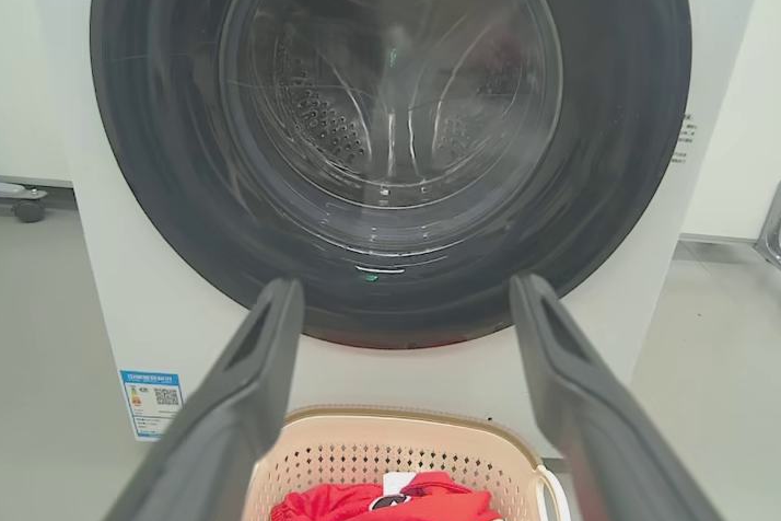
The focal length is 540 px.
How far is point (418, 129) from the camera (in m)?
0.466
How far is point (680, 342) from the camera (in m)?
0.813
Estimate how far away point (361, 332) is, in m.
0.477
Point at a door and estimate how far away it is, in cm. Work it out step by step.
Pixel: (155, 67)
Edges: (94, 82), (688, 82)
Span in pixels = 688 - 94 = 594 px
True span ≈ 41.2 cm
Distance = focal length * true span / span in pixels = 540 * 41.2 / 594 = 37.5 cm
